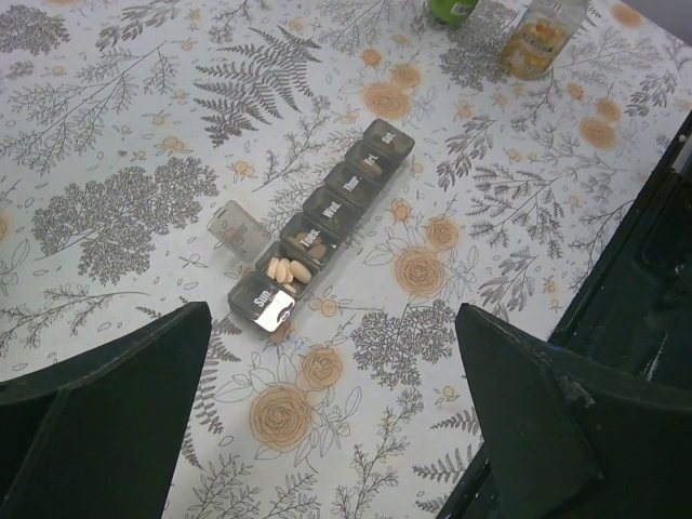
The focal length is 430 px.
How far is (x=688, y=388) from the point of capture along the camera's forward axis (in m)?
0.33

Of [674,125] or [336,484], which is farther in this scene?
[674,125]

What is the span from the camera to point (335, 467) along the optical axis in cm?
26.4

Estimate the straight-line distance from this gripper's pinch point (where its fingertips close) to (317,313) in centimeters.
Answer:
15.4

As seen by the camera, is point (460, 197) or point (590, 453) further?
point (460, 197)

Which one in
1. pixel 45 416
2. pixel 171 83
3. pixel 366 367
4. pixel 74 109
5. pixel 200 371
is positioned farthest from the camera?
pixel 171 83

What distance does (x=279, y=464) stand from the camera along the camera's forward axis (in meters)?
0.26

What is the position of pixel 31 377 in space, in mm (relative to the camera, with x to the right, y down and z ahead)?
(-60, 23, 83)

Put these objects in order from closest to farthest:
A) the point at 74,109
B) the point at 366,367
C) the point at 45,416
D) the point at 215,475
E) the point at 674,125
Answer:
1. the point at 45,416
2. the point at 215,475
3. the point at 366,367
4. the point at 74,109
5. the point at 674,125

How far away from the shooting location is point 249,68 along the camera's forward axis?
0.38 metres

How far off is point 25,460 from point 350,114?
0.36 metres

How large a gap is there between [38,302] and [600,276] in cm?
42.6

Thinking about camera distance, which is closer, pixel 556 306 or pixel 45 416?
pixel 45 416

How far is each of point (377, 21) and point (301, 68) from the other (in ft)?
0.37

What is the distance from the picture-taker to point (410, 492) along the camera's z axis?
265mm

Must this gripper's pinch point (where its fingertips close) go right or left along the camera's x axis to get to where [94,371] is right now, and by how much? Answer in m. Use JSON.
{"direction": "left", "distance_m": 0.048}

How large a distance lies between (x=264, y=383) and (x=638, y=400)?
23.8 cm

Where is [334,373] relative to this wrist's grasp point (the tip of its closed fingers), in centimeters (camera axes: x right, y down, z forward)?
(-0.1, 5.6, 13.8)

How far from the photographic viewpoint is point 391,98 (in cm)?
39.6

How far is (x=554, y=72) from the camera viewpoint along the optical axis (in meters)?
0.45

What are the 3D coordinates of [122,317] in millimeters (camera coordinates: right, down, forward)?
(-142, 36, 279)

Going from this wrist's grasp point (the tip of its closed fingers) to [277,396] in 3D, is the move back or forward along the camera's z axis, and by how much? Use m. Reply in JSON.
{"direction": "forward", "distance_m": 0.126}

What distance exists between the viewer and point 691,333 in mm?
346

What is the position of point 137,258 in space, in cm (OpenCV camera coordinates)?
(-14.0, -0.3, 29.6)

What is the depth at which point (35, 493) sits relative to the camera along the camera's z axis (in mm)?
68

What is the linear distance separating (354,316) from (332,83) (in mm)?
222

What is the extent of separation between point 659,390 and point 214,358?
0.25 m
